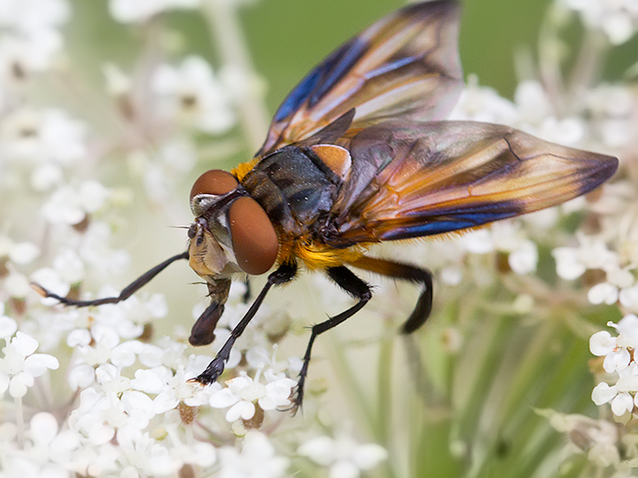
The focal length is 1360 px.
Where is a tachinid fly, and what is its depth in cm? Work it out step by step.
Location: (366, 175)
Opposite edges: (59, 301), (612, 157)
Span in pixels = √((612 - 59)² + (301 - 157)²) = 571 px
Physical span ≈ 1.5 cm
Depth = focal length × physical span / span in pixels = 1360 × 1.5 / 571 = 3.6 cm
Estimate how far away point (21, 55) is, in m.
0.044
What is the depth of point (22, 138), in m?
0.043
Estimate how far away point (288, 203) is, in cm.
3.5
